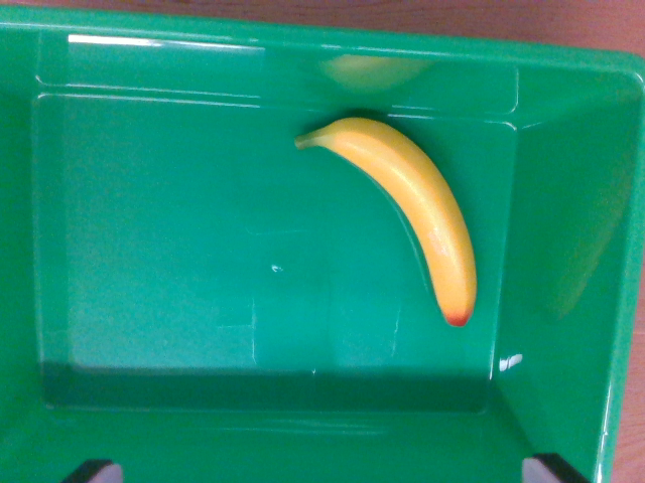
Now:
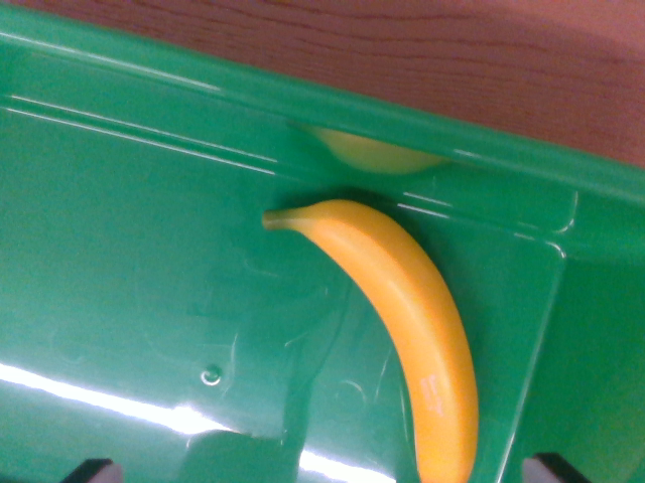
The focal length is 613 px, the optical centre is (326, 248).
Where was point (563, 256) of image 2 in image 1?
[515, 129]
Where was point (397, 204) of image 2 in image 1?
[389, 115]
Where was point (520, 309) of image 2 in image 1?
[491, 176]
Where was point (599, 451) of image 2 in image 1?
[558, 255]
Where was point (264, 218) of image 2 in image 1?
[296, 141]
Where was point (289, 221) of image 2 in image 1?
[315, 140]
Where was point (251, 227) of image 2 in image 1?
[286, 152]
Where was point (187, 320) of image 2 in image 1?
[253, 228]
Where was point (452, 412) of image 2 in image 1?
[454, 252]
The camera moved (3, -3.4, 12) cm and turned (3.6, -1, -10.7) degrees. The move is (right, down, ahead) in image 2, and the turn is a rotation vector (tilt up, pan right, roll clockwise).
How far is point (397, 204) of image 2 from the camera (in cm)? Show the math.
Same point in image 1: (389, 115)
Lens distortion: small
With the camera's turn undone = (389, 115) rotated by (-3.6, 1, 10.7) degrees = (419, 169)
Parallax in y = 169 - 204 = -35 px
Pixels from centre = 169 - 248 = -79 px
Depth = (focal length * move down - pixels from centre * move ahead) / parallax = (613 * (-3.4) - (-79) * 12) / (-35) = (-2084.2 - (-948)) / (-35) = -1136.2 / (-35) = 32.5 cm
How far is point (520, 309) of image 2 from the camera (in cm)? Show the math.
Same point in image 1: (491, 176)
Lens distortion: small
With the camera's turn undone = (491, 176) rotated by (-3.6, 1, 10.7) degrees = (509, 247)
Parallax in y = 247 - 309 = -62 px
Pixels from centre = 247 - 248 = -1 px
Depth = (focal length * move down - pixels from centre * move ahead) / parallax = (613 * (-3.4) - (-1) * 12) / (-62) = (-2084.2 - (-12)) / (-62) = -2072.2 / (-62) = 33.4 cm
